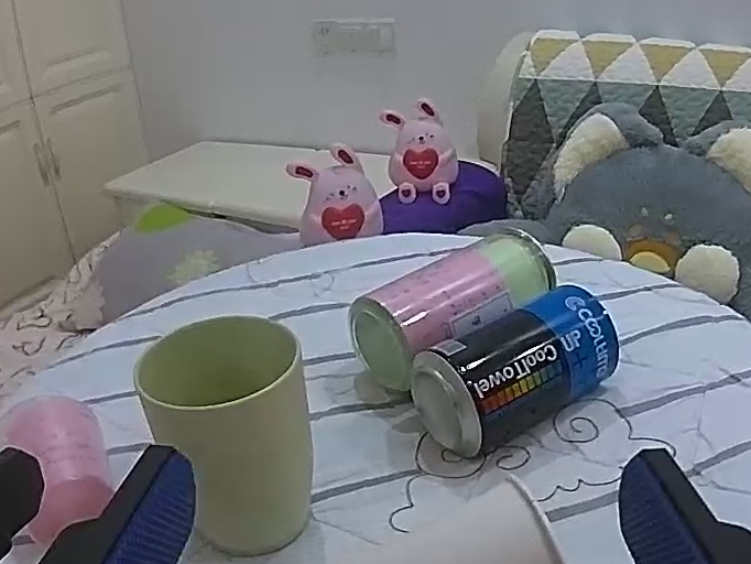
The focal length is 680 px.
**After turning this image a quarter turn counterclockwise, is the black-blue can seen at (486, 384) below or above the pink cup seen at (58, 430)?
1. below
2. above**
2.

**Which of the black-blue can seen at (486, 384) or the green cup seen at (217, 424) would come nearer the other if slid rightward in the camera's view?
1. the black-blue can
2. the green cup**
2.

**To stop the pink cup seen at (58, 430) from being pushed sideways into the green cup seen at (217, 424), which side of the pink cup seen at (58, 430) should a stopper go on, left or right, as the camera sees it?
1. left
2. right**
2.

